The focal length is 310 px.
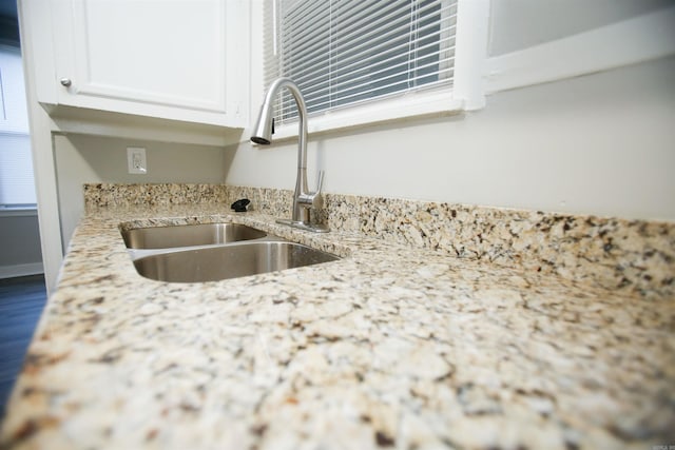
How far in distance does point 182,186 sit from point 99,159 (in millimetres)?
370

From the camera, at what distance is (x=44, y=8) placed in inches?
39.9

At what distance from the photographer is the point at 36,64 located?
1.01 meters

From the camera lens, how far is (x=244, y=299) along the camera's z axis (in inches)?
15.4

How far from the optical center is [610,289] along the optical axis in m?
0.46

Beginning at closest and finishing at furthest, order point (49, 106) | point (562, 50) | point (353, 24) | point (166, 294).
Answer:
point (166, 294) → point (562, 50) → point (353, 24) → point (49, 106)

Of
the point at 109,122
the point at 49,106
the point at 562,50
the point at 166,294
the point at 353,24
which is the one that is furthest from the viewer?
the point at 109,122

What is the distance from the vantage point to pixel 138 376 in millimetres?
231

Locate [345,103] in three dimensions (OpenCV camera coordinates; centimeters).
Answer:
(3, -41, 104)

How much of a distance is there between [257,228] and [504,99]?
0.83m

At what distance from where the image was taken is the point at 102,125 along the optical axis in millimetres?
1396

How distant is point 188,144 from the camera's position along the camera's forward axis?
1685mm

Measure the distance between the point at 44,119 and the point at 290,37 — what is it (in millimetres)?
1077

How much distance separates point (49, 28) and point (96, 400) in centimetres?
137

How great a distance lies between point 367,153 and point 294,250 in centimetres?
35

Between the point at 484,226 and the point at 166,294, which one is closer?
the point at 166,294

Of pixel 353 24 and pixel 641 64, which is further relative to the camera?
pixel 353 24

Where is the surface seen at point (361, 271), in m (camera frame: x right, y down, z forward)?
(0.04, 0.08, 0.53)

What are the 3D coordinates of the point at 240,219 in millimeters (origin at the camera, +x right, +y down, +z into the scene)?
(-375, -21, 1199)

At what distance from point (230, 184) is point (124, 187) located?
49 cm

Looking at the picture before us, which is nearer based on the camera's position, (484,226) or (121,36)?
(484,226)

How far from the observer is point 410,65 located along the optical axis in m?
0.86

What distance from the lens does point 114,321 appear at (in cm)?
32
